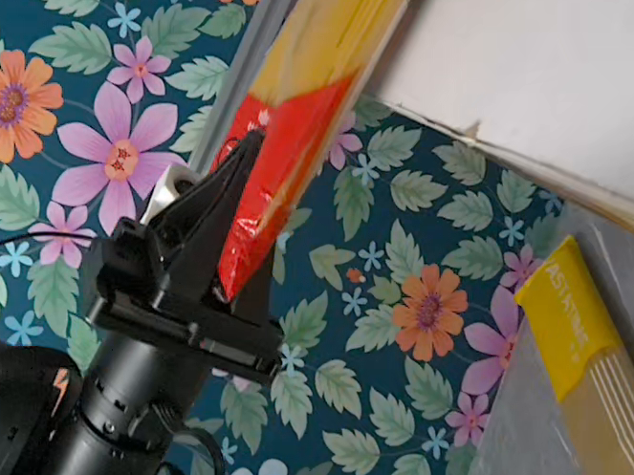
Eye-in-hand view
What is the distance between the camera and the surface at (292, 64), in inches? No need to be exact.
11 inches
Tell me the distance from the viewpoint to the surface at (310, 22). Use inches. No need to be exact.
11 inches
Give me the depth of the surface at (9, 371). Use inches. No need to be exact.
12 inches
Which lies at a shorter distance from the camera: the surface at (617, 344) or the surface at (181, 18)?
the surface at (617, 344)
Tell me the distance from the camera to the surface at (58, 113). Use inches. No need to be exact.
25 inches
